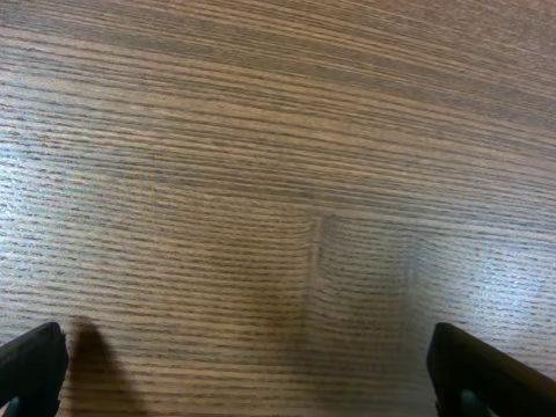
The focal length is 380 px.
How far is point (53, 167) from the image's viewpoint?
10.6 cm

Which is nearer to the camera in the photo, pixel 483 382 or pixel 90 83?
pixel 483 382

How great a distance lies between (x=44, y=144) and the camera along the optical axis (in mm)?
106

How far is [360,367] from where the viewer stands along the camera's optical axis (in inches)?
4.92

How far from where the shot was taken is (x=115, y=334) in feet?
0.345

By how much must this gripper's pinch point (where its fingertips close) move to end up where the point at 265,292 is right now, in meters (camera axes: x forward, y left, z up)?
(0.025, -0.004, 0.007)

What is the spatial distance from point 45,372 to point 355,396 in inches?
3.60

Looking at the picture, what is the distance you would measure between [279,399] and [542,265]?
114 mm

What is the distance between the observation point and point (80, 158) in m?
0.108

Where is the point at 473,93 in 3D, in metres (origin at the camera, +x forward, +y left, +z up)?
(0.153, -0.077, 0.045)

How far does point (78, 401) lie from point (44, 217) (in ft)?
0.173

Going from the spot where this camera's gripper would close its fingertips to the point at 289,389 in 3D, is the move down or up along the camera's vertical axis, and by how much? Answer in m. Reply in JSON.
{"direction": "down", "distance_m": 0.023}

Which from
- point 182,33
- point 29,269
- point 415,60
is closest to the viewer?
point 29,269

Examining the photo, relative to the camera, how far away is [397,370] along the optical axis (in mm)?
129

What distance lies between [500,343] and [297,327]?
0.078m

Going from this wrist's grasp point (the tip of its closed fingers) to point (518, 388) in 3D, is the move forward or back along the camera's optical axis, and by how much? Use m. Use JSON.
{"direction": "back", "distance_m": 0.027}

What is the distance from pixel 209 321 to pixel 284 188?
0.049m

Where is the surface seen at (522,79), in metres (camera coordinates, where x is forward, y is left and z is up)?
(0.161, -0.101, 0.053)

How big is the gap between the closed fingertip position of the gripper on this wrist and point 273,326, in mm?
25

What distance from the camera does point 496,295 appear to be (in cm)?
14.3

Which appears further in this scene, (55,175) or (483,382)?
(55,175)

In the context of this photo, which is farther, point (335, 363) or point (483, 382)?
point (335, 363)

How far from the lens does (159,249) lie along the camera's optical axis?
0.112 metres

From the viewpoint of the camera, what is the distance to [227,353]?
0.372 feet

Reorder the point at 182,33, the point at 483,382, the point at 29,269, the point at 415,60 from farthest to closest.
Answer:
the point at 415,60
the point at 182,33
the point at 29,269
the point at 483,382

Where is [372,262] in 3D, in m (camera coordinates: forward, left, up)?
(0.131, -0.032, -0.018)

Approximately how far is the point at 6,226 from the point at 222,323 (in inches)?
2.70
